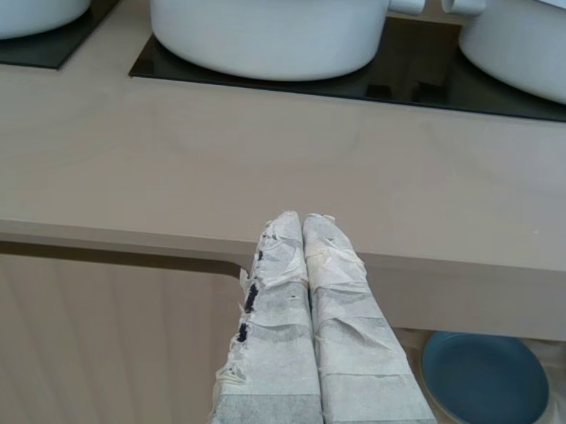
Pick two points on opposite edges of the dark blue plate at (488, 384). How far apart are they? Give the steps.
Real size ≈ 18.9 cm
Opposite edges: (425, 379), (548, 389)
Apparent size = √((548 − 425)² + (389 − 379)²) = 123 px
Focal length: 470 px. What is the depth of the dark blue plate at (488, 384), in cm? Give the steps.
Depth = focal length × real size / apparent size = 470 × 18.9 / 123 = 72.2 cm
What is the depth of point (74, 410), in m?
0.534
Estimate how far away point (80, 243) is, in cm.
37.0
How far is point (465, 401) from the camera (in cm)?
72.4
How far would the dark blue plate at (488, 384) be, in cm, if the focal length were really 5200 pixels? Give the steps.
Depth = focal length × real size / apparent size = 5200 × 18.9 / 123 = 799.0 cm
